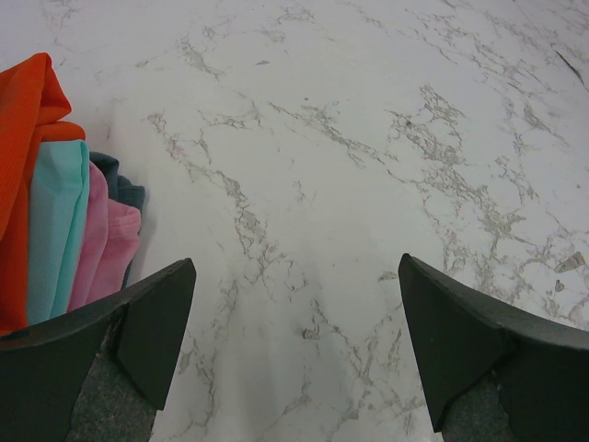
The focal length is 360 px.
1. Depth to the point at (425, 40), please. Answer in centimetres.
about 36.0cm
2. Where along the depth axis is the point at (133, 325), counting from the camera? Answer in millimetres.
about 95mm
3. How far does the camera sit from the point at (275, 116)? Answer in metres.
about 0.299m
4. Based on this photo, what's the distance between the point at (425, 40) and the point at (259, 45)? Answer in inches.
about 6.6in
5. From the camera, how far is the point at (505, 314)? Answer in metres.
about 0.086m
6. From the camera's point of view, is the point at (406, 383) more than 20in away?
no
